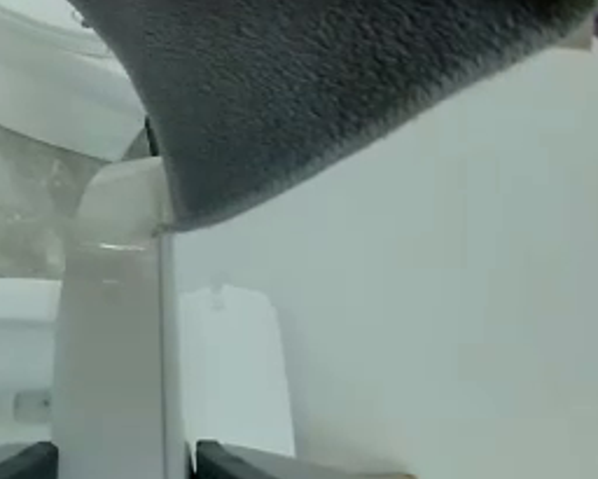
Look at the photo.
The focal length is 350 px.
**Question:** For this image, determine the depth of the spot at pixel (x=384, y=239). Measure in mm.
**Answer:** About 804 millimeters

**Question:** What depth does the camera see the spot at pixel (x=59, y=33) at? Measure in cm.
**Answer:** About 63.2 centimeters

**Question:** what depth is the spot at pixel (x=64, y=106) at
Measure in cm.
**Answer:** About 86.8 centimeters

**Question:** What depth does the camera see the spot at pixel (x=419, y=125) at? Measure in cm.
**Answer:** About 79.3 centimeters

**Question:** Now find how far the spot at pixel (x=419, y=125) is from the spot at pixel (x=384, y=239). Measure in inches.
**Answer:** About 9.7 inches

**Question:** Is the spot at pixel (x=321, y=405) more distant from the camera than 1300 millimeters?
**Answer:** No

